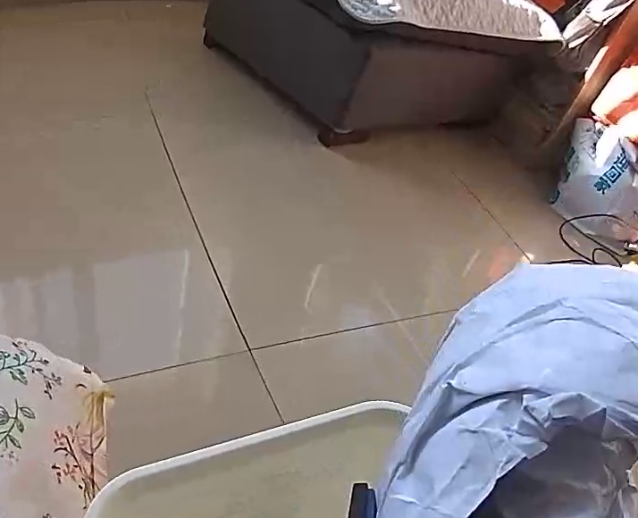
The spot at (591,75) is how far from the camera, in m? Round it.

Its depth is about 1.11 m.

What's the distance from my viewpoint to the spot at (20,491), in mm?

The camera is 222 mm from the spot at (20,491).

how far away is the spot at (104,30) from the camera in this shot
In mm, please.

Close to 1264 mm.

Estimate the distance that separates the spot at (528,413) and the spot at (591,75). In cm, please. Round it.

Around 126 cm.

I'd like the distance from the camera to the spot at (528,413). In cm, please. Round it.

9 cm or so.

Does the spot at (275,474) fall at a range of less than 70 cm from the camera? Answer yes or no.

yes

